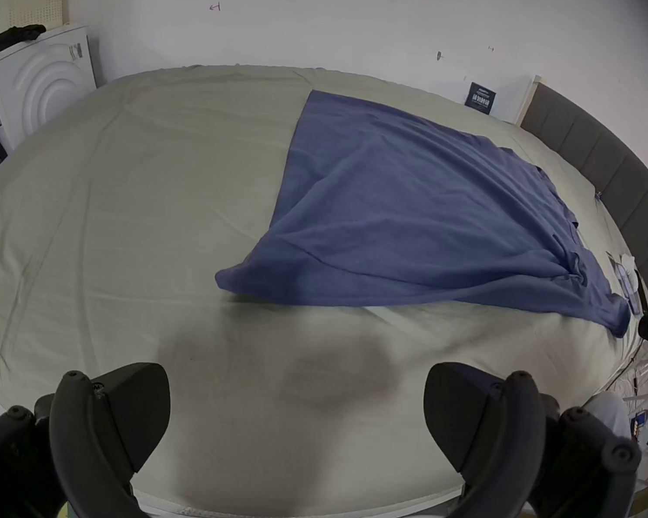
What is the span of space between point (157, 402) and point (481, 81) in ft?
5.016

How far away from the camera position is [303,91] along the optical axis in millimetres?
508

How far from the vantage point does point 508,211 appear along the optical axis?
1.056 ft

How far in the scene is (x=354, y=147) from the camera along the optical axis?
0.339 m

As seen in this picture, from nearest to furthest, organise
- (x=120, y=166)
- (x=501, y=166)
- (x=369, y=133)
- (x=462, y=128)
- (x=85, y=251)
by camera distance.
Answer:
1. (x=85, y=251)
2. (x=120, y=166)
3. (x=369, y=133)
4. (x=501, y=166)
5. (x=462, y=128)

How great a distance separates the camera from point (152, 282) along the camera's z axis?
170 millimetres

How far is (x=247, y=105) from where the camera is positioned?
404 mm

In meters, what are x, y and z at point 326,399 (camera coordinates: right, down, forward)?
(0.003, 0.094, 0.150)

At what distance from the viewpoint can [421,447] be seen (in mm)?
135

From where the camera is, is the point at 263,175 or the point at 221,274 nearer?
the point at 221,274

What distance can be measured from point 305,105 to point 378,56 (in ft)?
2.488

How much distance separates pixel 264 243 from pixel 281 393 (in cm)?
12.2

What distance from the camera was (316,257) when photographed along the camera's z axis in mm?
211

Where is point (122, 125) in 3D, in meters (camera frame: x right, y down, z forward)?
(-0.382, -0.259, 0.320)

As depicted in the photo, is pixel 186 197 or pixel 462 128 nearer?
pixel 186 197

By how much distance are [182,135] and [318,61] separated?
0.856 meters

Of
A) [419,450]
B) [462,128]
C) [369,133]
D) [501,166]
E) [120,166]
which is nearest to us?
[419,450]

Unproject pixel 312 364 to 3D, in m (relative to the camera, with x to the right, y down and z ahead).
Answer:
(-0.007, 0.074, 0.162)

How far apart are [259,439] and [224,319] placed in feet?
0.289

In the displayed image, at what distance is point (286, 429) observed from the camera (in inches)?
5.24

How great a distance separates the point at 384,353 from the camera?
176 mm

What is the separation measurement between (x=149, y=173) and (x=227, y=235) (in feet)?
0.526

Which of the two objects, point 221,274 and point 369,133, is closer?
point 221,274
